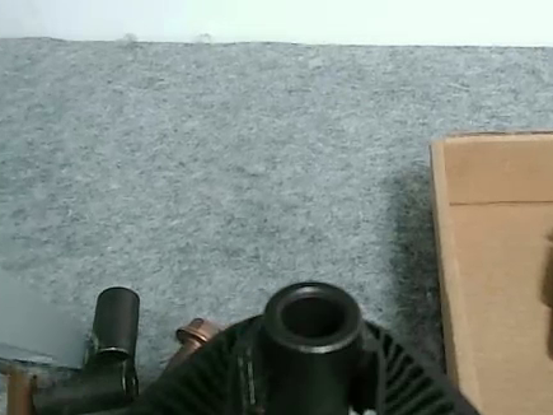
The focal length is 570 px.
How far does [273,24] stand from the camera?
450 millimetres

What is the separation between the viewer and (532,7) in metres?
0.394

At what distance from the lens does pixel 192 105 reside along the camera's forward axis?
0.397m

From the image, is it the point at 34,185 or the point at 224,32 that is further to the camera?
the point at 224,32

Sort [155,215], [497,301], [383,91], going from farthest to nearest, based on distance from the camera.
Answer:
[383,91] > [155,215] > [497,301]

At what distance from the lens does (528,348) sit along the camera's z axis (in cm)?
22.0

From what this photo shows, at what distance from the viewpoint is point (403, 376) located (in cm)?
10.3

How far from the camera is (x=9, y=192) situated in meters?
0.346

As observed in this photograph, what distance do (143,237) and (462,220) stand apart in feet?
0.530

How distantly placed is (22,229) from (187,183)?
0.087 metres

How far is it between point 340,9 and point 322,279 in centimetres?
24.8

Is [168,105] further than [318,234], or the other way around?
[168,105]

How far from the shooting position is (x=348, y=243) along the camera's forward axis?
279 mm

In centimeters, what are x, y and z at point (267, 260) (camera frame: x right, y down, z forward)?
(-0.4, 2.5, 27.8)

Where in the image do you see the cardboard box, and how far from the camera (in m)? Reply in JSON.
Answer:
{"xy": [491, 335], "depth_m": 0.226}

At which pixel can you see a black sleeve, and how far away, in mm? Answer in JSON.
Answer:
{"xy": [309, 400], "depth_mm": 115}

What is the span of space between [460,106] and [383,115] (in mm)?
50

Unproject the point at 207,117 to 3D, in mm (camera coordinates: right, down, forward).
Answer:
(-44, -58, 383)

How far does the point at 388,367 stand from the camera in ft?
0.349
